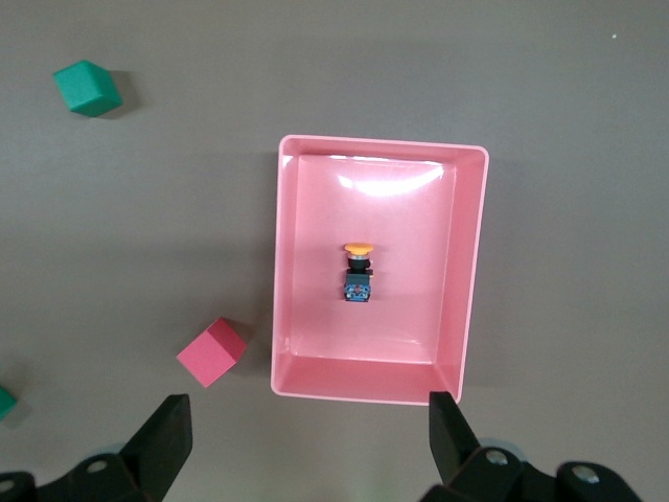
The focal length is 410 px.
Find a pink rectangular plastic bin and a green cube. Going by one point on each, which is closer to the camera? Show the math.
Pink rectangular plastic bin: pixel (405, 198), depth ≈ 56.2 cm
Green cube: pixel (87, 88), depth ≈ 50.7 cm
Compare the depths: 50.7 < 56.2
Closer to the camera: green cube
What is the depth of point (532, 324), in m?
0.586
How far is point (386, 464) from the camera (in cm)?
63.0
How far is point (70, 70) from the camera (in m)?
0.503
